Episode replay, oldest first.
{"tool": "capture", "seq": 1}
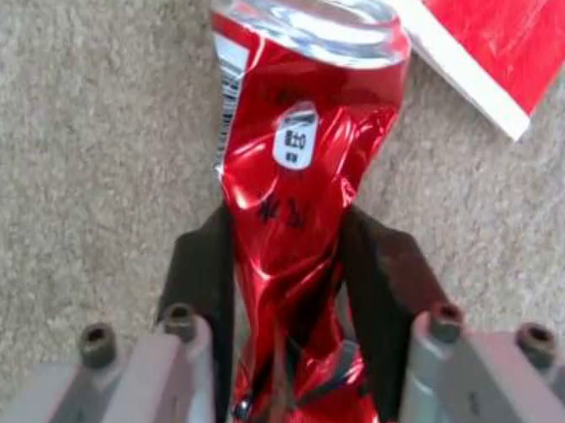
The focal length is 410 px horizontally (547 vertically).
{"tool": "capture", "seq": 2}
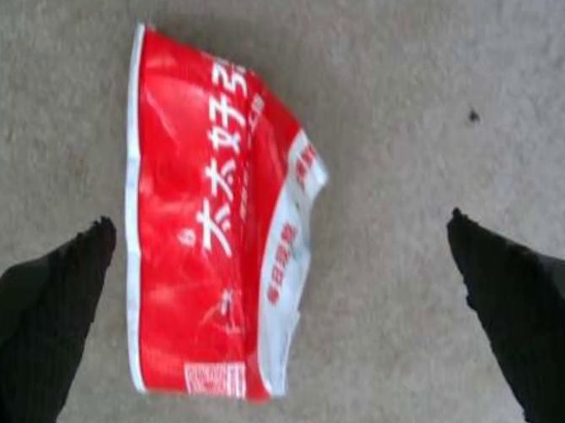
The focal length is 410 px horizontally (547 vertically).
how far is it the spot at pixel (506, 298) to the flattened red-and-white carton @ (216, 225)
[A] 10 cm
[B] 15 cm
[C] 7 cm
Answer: [B]
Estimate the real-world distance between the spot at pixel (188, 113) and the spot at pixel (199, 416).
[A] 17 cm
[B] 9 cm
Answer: [A]
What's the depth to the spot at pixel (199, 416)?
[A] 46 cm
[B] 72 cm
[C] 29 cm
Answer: [C]
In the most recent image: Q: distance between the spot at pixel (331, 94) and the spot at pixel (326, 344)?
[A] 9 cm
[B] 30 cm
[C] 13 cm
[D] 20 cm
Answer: [C]
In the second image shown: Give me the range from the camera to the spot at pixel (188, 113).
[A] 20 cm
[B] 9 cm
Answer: [A]
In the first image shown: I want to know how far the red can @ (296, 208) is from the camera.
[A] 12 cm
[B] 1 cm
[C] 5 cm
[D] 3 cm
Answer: [A]
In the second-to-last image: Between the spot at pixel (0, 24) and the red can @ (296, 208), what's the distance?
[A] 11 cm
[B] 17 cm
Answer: [A]
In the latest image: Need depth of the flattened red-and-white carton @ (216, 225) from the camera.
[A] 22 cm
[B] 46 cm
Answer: [A]
